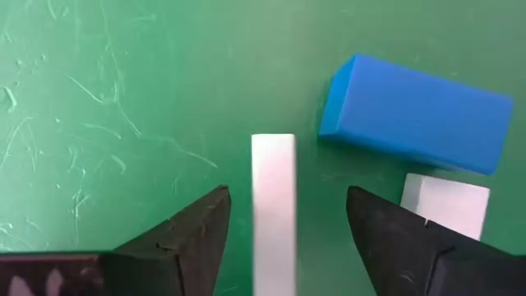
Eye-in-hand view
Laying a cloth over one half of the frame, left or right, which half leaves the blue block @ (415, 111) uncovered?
Left
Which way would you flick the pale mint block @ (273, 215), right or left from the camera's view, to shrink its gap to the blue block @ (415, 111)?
Right
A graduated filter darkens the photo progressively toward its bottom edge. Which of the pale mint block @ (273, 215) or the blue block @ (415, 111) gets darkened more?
The pale mint block
